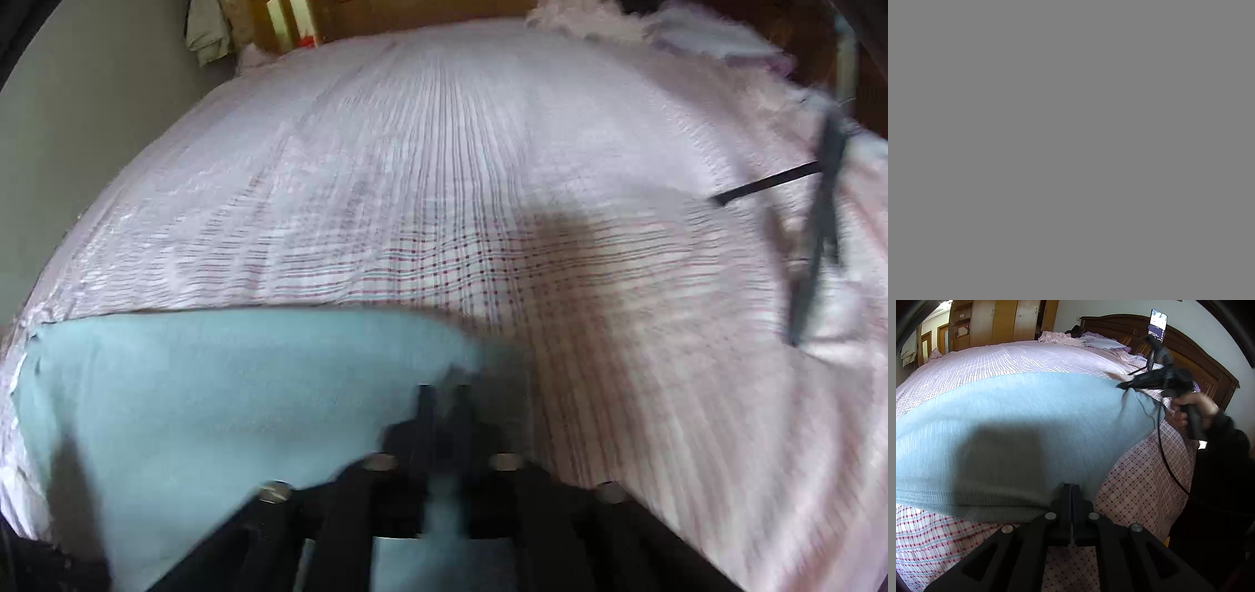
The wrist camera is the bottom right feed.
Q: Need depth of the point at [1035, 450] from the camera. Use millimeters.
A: Its depth is about 129 millimeters.
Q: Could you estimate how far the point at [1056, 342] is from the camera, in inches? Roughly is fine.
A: It's about 40 inches away.
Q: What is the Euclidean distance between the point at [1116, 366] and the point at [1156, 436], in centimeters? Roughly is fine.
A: About 60 centimeters, straight-line.
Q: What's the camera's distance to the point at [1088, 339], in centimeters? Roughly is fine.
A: Close to 121 centimeters.
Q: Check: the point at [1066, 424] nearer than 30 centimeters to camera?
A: yes
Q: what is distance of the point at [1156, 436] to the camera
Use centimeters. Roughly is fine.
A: The camera is 20 centimeters from the point at [1156, 436].
